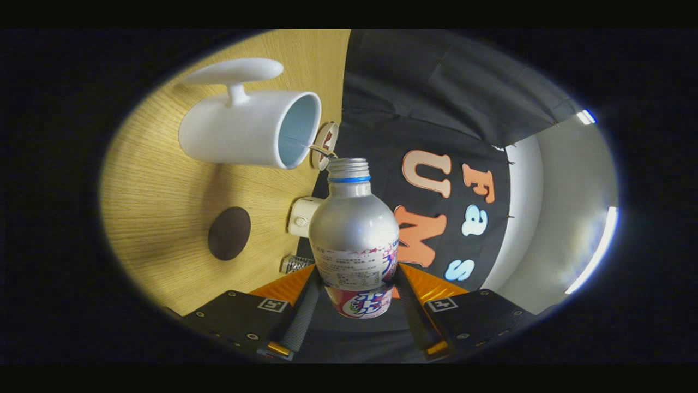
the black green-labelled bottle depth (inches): No black green-labelled bottle in this image.
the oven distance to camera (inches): No oven visible.
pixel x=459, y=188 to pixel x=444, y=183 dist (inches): 3.9
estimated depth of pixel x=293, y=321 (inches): 2.5
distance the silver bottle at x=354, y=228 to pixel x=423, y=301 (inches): 2.5
